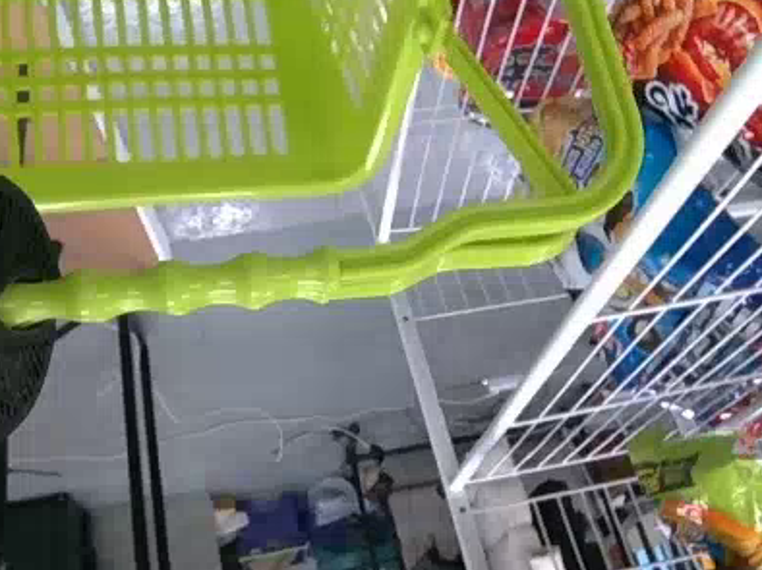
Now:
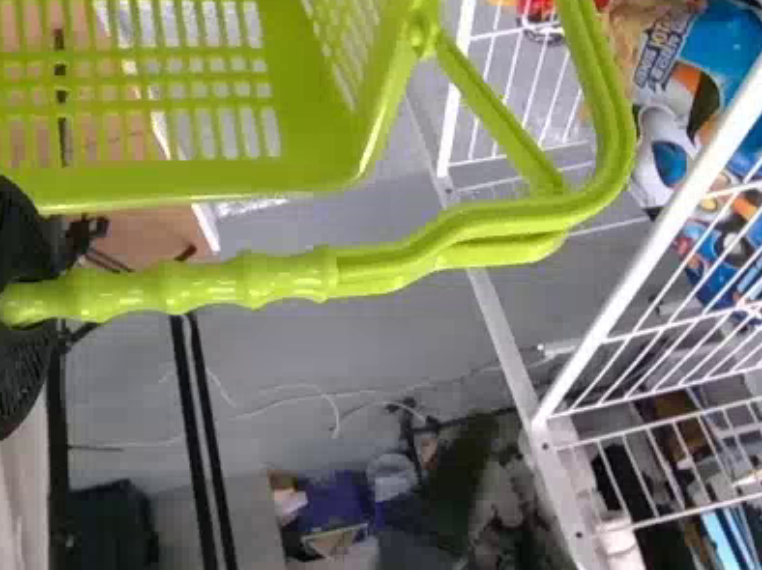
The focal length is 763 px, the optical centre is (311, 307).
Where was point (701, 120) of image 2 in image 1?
[615, 221]
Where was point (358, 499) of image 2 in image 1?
[298, 522]
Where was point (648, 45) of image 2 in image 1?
[573, 145]
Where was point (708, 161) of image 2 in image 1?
[596, 294]
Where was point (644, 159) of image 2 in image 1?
[570, 245]
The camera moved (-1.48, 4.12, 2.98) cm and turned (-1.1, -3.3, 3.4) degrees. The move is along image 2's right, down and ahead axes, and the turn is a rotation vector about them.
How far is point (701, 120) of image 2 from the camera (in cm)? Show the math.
Same point in image 1: (615, 221)
Lens distortion: small
Without the rotation = (615, 221) rotated by (1.1, 3.3, -3.4) degrees = (662, 184)
Disparity in y = 184 - 120 = 64 px
Pixels from centre = 184 - 307 = -123 px
Depth = (focal length * move down - pixels from centre * move ahead) / disparity = (763 * 4.12 - (-123) * 2.98) / 64 = (3143.56 - (-366.54)) / 64 = 3510.1 / 64 = 54.8 cm
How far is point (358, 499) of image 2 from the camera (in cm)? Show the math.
Same point in image 1: (298, 522)
Lens distortion: small
Without the rotation = (298, 522) rotated by (1.1, 3.3, -3.4) degrees = (354, 506)
Disparity in y = 506 - 499 = 7 px, too small to triangulate
Depth by eye ~ 399.7 cm
